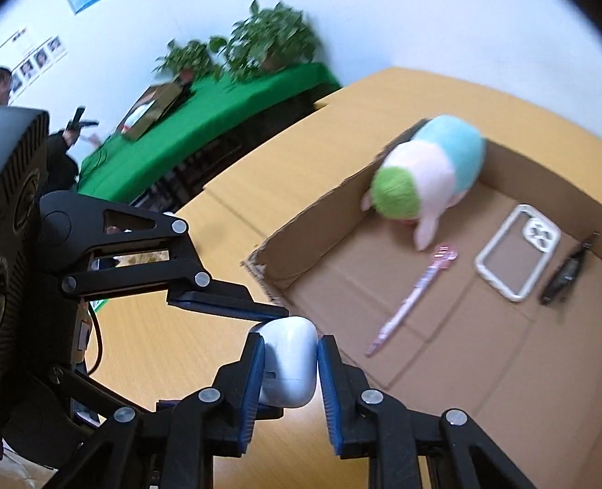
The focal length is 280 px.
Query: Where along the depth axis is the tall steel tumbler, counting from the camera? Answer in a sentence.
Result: I can't see the tall steel tumbler here.
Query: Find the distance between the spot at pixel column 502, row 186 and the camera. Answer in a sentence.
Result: The distance between the lens and the spot at pixel column 502, row 186 is 332 millimetres.
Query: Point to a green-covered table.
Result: column 206, row 120
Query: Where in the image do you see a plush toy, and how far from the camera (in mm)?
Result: column 426, row 166, 281 millimetres
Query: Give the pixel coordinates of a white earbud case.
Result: column 289, row 363
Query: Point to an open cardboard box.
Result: column 316, row 221
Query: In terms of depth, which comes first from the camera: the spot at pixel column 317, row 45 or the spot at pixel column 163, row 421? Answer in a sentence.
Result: When the spot at pixel column 317, row 45 and the spot at pixel column 163, row 421 are compared by distance to the camera, the closer is the spot at pixel column 163, row 421.
